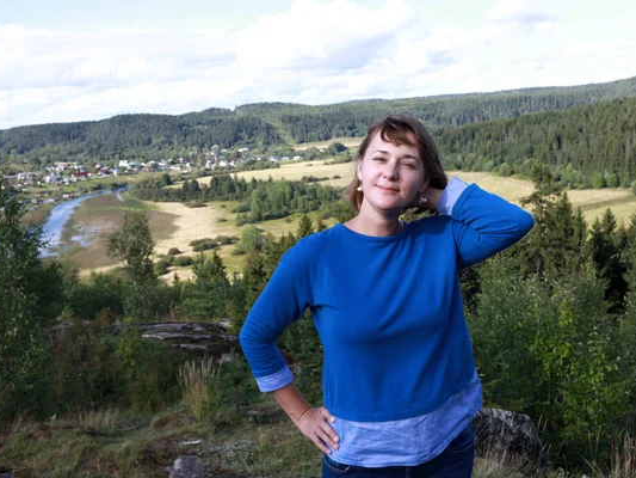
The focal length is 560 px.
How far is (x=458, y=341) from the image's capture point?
6.84ft

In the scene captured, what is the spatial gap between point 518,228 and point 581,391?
817cm

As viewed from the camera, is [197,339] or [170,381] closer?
[170,381]

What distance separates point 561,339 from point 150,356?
703cm

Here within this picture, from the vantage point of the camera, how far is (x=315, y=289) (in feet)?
6.45

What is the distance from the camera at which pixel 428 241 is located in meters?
2.07

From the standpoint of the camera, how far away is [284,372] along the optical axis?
2.15 metres

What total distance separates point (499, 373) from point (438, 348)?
25.6ft

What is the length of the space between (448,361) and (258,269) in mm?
36138

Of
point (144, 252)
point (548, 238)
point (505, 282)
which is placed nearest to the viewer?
point (505, 282)

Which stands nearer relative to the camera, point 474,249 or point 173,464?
point 474,249

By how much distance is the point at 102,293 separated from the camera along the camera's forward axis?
102ft

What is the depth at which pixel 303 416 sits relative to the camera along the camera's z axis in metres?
2.14

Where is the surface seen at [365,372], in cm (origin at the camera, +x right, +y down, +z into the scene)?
(16, 46, 193)

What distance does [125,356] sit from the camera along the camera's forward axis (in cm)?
940

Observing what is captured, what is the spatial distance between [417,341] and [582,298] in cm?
1978

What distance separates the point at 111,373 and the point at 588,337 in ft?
28.9

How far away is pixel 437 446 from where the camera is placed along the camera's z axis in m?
2.04

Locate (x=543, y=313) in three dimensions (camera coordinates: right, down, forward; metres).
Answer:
(4.29, 1.42, 10.76)

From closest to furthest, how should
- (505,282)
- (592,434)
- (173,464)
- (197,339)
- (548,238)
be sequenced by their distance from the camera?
(173,464), (592,434), (197,339), (505,282), (548,238)

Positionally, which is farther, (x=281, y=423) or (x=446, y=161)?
(x=281, y=423)

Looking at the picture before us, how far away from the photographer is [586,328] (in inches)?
459

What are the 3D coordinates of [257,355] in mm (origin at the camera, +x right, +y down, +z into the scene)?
(-226, 432, 2072)
